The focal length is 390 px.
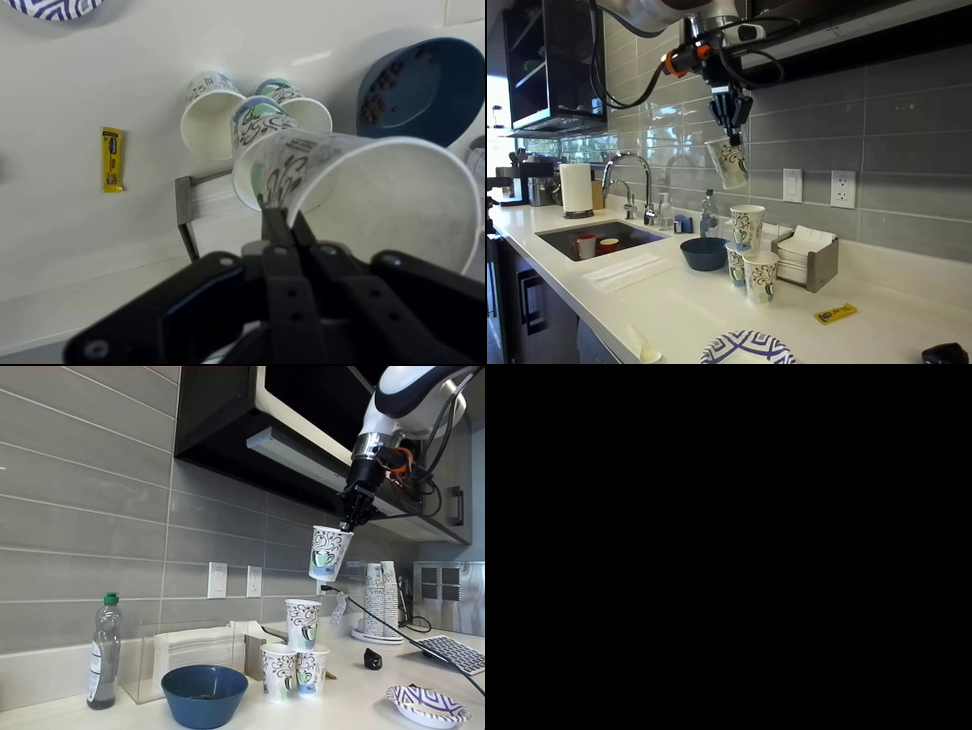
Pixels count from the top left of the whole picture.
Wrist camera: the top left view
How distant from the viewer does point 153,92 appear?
518 mm

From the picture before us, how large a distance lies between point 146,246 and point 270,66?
0.367 m

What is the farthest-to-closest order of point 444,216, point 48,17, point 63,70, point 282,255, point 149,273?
point 149,273
point 63,70
point 48,17
point 444,216
point 282,255

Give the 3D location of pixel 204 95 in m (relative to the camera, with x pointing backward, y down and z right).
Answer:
(-0.416, -0.094, -0.042)

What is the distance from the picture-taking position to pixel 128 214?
24.54 inches

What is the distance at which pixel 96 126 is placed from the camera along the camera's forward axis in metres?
0.530

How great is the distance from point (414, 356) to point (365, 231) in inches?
6.36

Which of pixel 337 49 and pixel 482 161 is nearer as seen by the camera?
pixel 337 49

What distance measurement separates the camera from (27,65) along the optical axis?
468mm

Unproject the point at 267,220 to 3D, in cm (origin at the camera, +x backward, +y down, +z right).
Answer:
(-15.5, 1.6, 1.0)

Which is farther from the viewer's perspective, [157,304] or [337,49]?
[337,49]

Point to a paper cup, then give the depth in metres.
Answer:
(386, 201), 0.225 metres

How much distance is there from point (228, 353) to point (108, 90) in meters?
0.480

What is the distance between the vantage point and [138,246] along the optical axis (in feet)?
2.183

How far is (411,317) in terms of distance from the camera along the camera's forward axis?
0.091m

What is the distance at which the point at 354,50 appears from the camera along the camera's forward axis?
53.9 cm

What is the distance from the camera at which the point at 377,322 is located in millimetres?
90

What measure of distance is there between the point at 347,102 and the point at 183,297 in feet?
1.739
